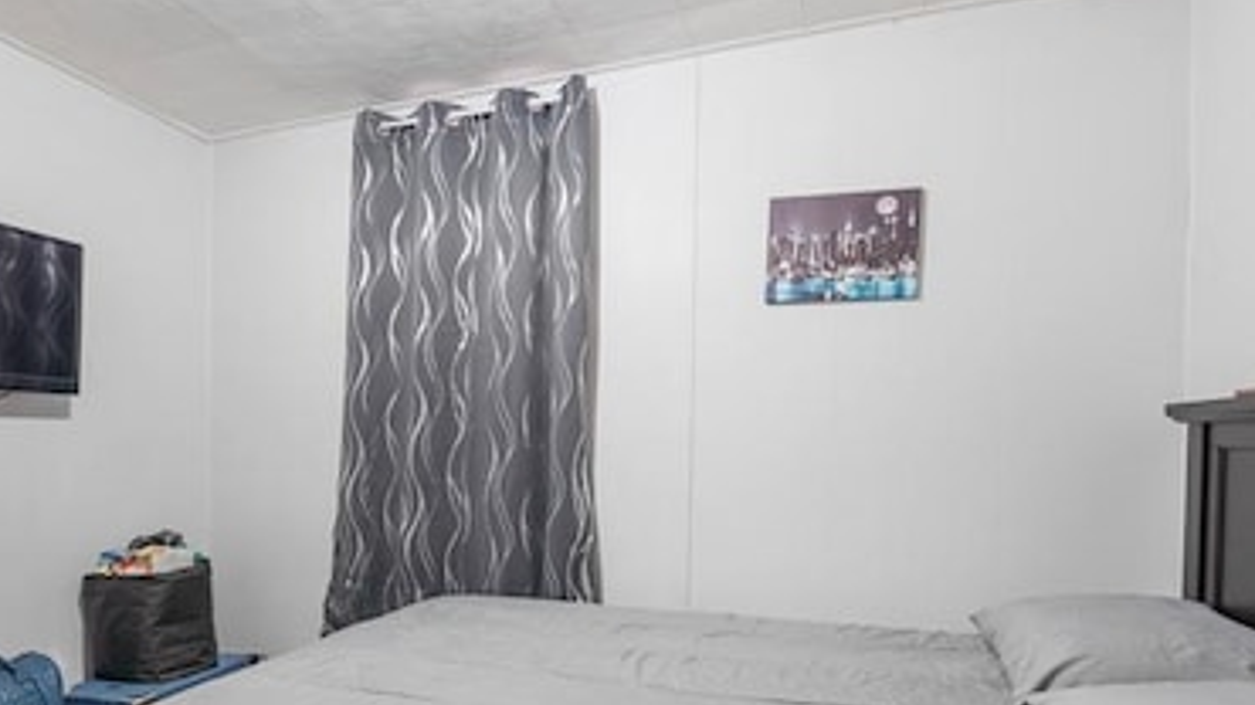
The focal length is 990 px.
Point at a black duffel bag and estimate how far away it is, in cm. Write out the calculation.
Pixel: (150, 625)
Endpoints: (86, 635), (211, 611)
Apparent span = sqrt((211 - 86)^2 + (635 - 611)^2) = 127 px
Physical span: about 30.8 cm
Depth = focal length * physical span / apparent span = 990 * 30.8 / 127 = 240.1 cm
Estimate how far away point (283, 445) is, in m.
2.756
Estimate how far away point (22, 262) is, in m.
2.190
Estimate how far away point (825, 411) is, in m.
2.225
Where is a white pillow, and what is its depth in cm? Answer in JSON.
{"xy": [1134, 645], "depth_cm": 139.1}
